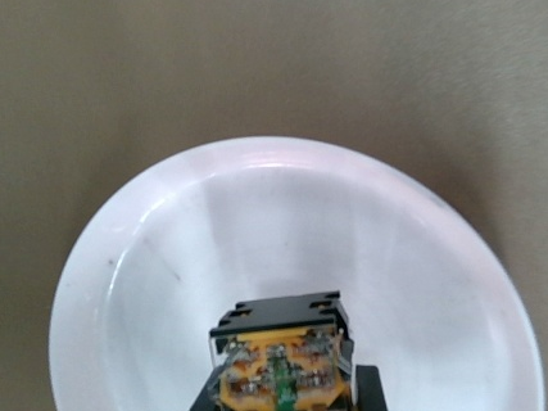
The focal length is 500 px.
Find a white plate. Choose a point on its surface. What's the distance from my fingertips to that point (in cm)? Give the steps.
Where the fingertips would meet: pixel (299, 396), depth ≈ 16.4 cm
White plate: pixel (227, 222), depth ≈ 19.0 cm
Ahead = object depth - fingertip depth = 19.0 - 16.4 = 2.6 cm
Right of the fingertips ≈ -2.9 cm
Down from the fingertips ≈ -5.7 cm
Straight-line distance = √(ahead² + right² + down²) = √(2.6² + (-2.9)² + (-5.7)²) = 6.9 cm
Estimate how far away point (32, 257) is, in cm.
21.5
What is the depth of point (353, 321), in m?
0.19
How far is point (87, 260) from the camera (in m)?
0.19
